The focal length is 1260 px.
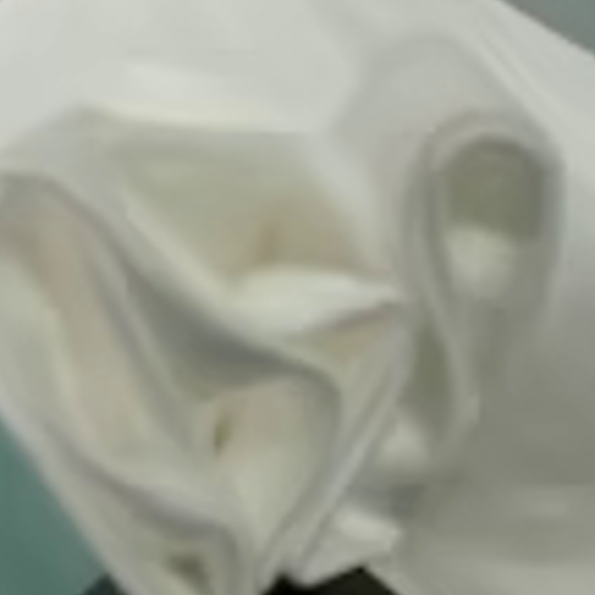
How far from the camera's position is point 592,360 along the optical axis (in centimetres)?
32.8

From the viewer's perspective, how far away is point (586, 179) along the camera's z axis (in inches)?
12.99

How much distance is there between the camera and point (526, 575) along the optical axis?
346 mm

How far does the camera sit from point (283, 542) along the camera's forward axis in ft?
0.58

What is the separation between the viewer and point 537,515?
343mm

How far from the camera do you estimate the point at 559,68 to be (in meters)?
0.35

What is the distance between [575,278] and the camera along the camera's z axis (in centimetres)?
32.8
